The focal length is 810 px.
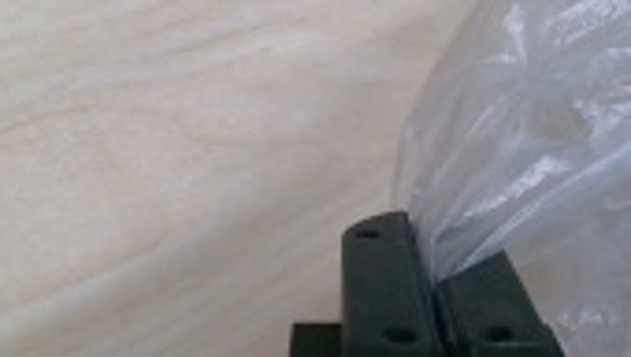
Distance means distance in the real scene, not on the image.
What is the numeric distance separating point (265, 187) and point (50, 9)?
50mm

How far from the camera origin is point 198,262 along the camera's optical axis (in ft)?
0.458

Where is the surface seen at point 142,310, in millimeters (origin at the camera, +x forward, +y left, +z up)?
(136, 29, -22)

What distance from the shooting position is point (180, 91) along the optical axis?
0.149 m

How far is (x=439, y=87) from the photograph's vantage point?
0.491ft

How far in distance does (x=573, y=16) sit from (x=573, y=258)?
45mm

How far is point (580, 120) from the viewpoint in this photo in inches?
5.44

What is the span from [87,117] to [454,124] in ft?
0.210

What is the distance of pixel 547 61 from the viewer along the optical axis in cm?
14.4

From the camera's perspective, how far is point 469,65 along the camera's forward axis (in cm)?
14.7

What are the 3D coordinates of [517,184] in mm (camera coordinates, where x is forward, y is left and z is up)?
(128, -32, -1)

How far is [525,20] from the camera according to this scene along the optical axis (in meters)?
0.149

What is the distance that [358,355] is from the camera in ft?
0.272

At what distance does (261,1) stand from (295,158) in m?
0.031

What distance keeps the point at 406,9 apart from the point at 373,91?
0.018 meters

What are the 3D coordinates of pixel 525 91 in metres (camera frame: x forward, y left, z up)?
(0.140, -0.036, 0.015)

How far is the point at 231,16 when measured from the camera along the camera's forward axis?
0.506 ft

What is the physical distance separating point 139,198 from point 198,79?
0.080 feet
